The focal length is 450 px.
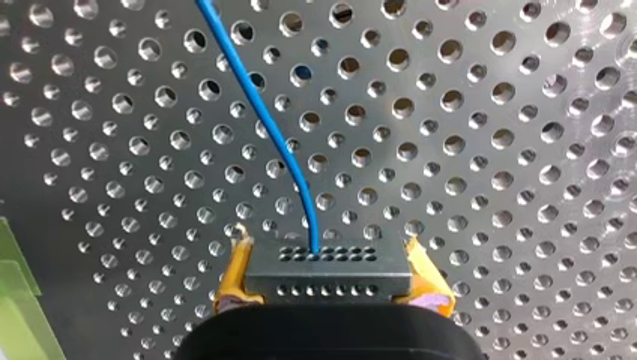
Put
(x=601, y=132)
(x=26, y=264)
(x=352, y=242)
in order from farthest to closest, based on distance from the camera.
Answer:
(x=26, y=264) → (x=601, y=132) → (x=352, y=242)

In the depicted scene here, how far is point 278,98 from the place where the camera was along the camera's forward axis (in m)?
0.193

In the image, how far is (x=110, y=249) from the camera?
0.238m

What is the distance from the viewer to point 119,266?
0.243m

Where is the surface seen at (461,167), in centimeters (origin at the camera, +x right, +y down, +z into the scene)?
(6.3, -1.1, 20.2)

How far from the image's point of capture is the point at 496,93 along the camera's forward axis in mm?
193

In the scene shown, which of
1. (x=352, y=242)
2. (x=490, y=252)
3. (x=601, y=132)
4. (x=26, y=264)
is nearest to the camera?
(x=352, y=242)

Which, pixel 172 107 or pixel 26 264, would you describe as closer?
pixel 172 107

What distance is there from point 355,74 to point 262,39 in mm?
40

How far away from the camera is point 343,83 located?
7.41 inches

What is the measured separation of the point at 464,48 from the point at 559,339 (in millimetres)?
169

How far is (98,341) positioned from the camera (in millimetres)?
272

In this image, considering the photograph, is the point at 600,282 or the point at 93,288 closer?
the point at 600,282

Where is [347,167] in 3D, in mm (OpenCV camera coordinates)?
(12, -12, 206)

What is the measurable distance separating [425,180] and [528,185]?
0.149ft

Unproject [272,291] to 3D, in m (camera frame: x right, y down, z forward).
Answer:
(-0.012, 0.025, 0.113)

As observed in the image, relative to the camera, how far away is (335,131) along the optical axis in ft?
0.651

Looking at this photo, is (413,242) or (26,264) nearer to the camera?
(413,242)

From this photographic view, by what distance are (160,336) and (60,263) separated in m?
0.069

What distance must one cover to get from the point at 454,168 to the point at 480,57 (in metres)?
0.049

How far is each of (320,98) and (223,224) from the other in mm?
82

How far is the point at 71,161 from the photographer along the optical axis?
215 mm

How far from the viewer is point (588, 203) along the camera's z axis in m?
0.208
